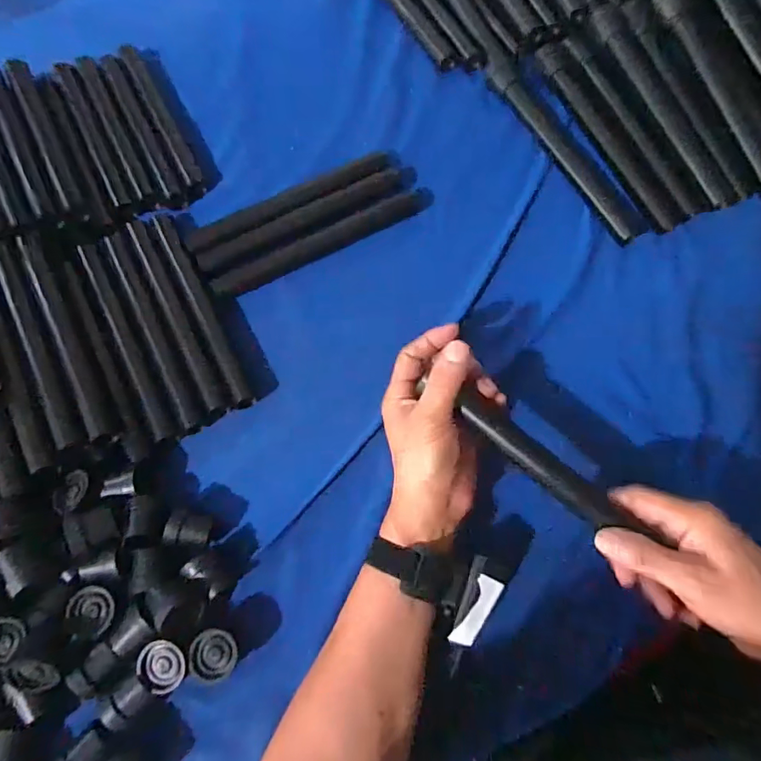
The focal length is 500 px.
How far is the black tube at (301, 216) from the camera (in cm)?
51.2
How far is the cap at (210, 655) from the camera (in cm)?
37.5
